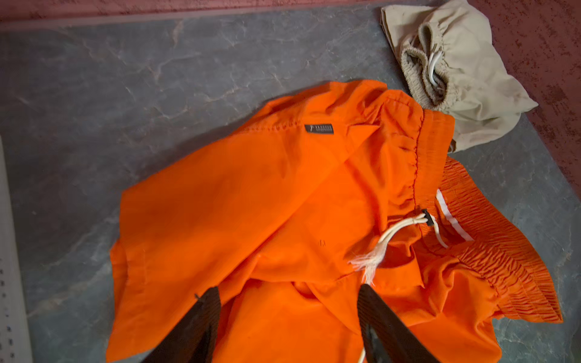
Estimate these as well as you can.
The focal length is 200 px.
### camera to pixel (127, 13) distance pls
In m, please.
That's 0.297 m.

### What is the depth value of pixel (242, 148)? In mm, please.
Approximately 239 mm.

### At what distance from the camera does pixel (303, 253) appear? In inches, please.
Close to 8.8 in.

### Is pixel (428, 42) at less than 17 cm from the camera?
No.

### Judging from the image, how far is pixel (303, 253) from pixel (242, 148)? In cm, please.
That's roughly 13.2 cm.

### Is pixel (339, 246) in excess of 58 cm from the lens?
No.

